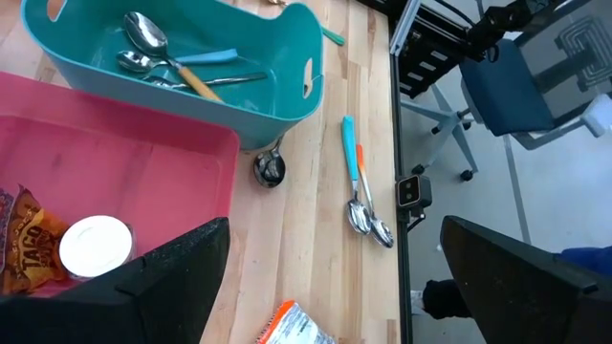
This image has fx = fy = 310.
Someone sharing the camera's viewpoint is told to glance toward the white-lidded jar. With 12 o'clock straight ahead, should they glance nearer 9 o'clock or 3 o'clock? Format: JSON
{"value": "9 o'clock"}
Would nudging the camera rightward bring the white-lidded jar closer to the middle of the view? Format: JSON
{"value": "no"}
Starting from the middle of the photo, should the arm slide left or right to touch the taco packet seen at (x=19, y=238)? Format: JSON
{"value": "left"}
